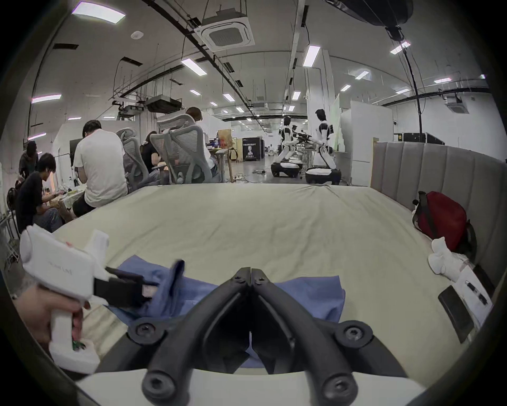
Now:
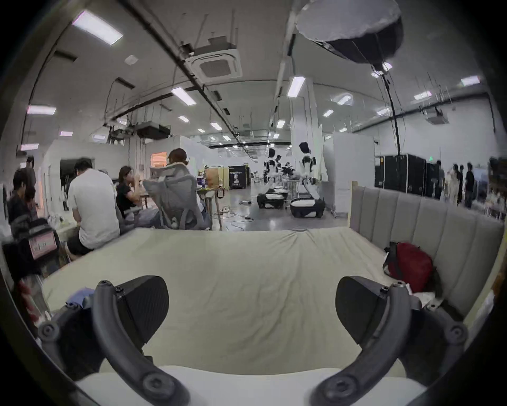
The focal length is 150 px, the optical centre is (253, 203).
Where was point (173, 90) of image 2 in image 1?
[182, 62]
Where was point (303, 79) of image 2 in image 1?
[318, 48]
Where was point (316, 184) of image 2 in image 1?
[333, 154]
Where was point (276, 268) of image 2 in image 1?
[294, 211]
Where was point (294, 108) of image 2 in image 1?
[309, 79]
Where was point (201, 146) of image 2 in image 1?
[214, 119]
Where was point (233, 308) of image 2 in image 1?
[240, 247]
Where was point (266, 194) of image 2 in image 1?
[281, 163]
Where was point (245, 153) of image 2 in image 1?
[259, 126]
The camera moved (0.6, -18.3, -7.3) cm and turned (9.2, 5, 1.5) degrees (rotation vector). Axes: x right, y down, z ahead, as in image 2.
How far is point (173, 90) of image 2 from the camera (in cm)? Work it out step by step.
In image 1: (182, 62)
Lens distortion: too large to triangulate
Estimated depth ≈ 291.0 cm
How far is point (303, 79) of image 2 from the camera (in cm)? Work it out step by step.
In image 1: (318, 48)
Lens distortion: too large to triangulate
Estimated depth ≈ 280.1 cm
